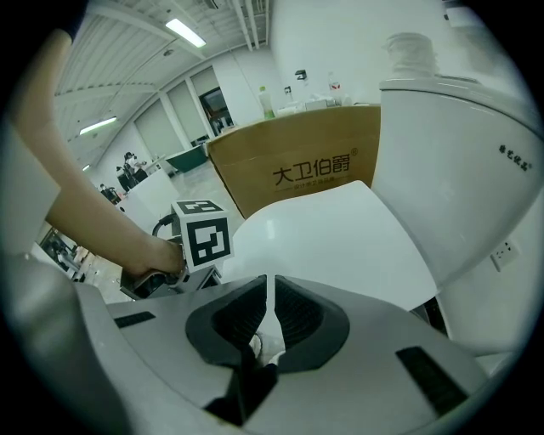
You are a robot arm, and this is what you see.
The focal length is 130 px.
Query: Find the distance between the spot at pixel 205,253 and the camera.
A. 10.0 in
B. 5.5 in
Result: B
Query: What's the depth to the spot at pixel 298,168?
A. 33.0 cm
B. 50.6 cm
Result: B
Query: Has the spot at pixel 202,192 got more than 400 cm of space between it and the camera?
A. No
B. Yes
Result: A
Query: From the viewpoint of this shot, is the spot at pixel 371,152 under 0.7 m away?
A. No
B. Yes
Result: B
